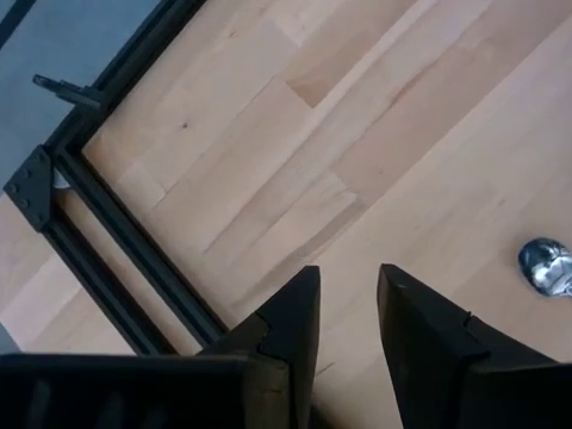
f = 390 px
Q1. Is the gripper currently to the right of the metal spoon, so that it must move left? Answer yes or no.
A1. No.

Q2. What's the forward offset of the metal spoon from the fingertips along the tool axis?
A2. 15.4 centimeters.

